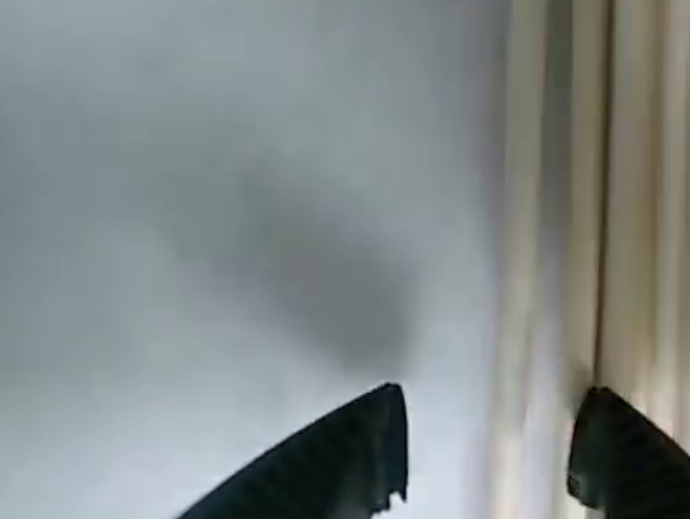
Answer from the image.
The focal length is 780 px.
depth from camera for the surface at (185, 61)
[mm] 122 mm.
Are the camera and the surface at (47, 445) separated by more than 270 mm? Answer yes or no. No.
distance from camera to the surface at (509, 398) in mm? 132 mm.
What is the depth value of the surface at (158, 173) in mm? 126 mm.
